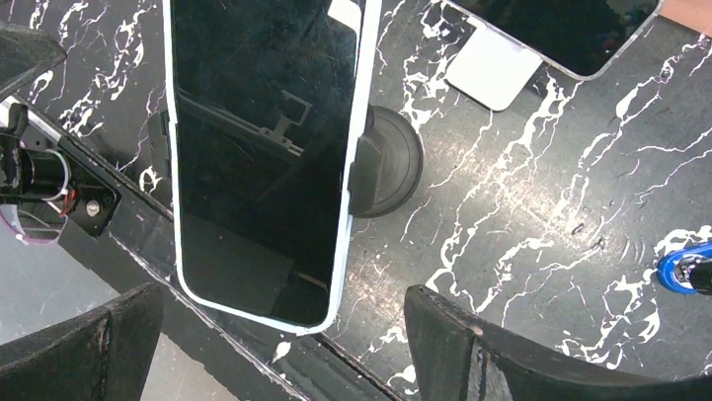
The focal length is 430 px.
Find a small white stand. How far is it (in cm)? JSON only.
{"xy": [493, 66], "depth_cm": 39.1}
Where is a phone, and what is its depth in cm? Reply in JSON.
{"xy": [270, 58], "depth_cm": 14.5}
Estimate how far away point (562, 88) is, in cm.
38.1
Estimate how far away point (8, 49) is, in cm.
16.7
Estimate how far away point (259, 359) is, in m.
0.490
